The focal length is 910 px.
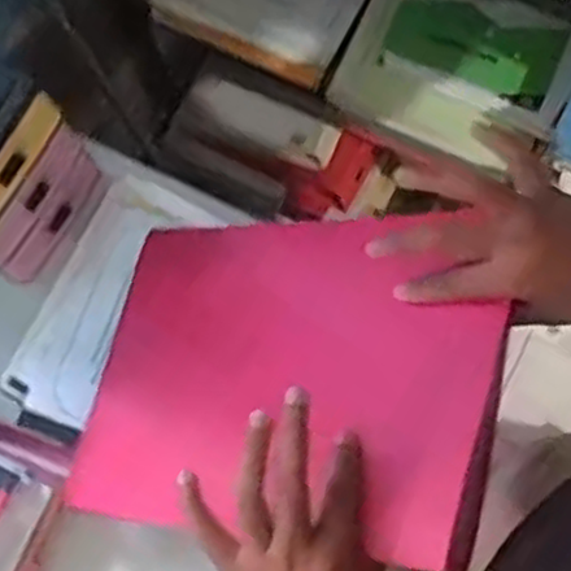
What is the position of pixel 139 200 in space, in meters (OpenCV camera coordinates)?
(-0.131, -0.076, 0.829)

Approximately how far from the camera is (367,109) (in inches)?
40.84

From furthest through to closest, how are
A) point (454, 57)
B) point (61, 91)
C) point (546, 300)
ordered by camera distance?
point (61, 91) → point (454, 57) → point (546, 300)

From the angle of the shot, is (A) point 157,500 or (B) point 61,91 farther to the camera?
(B) point 61,91

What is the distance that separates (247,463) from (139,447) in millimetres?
197

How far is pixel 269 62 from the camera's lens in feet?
3.509

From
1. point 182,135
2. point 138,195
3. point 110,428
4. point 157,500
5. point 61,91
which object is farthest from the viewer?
point 182,135

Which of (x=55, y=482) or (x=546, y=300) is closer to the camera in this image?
(x=546, y=300)

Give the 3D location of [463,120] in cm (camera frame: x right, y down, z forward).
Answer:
(20.1, -18.6, 101.9)

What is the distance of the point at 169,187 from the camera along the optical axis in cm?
84.2

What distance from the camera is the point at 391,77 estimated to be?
1.017m

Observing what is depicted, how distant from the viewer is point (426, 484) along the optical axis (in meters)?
0.543

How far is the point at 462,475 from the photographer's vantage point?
534 mm

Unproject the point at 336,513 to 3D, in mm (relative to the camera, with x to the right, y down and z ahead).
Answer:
(31, 137, 544)

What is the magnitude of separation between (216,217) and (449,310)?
12.29 inches

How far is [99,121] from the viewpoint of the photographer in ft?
3.959

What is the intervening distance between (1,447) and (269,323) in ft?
0.939

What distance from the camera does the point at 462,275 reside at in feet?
1.909

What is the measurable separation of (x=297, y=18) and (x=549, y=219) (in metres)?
0.561

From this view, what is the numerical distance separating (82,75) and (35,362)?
48.3 centimetres

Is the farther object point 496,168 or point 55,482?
point 496,168

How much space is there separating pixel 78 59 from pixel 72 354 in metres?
0.486

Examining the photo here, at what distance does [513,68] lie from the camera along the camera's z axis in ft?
3.235
